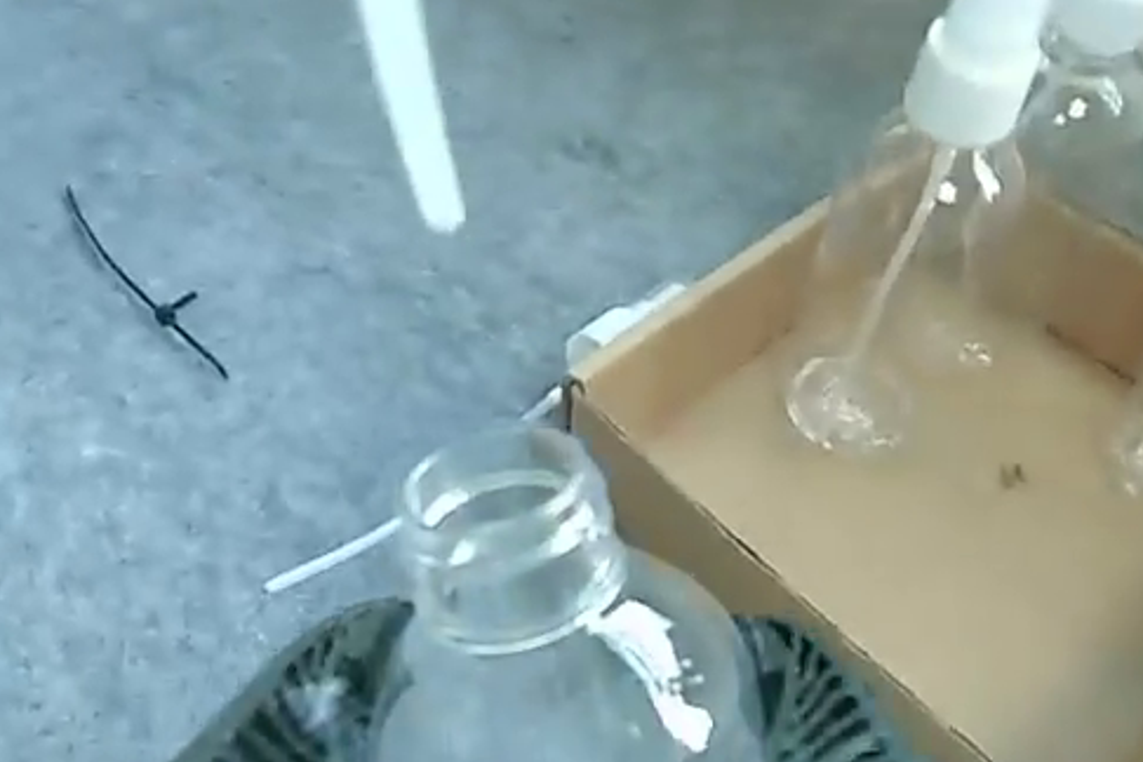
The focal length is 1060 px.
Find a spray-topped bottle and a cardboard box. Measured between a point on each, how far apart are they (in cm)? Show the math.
Spray-topped bottle: at (937, 191), depth ~ 23.1 cm
Cardboard box: at (1073, 643), depth ~ 25.8 cm
Offset in the image plane ~ 11.2 cm
Depth offset = 25.8 - 23.1 = 2.7 cm
Total distance = sqrt(offset in the image plane**2 + depth offset**2) = sqrt(11.2**2 + 2.7**2) = 11.5 cm
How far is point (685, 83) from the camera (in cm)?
40.5
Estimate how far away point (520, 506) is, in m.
0.11
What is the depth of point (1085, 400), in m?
0.31
